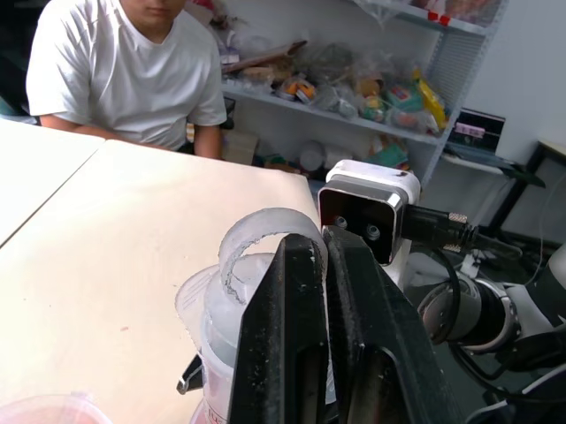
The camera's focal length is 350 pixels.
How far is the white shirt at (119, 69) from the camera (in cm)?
83.9
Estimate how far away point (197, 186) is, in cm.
55.4
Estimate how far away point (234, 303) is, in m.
0.098
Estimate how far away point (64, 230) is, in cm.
39.8
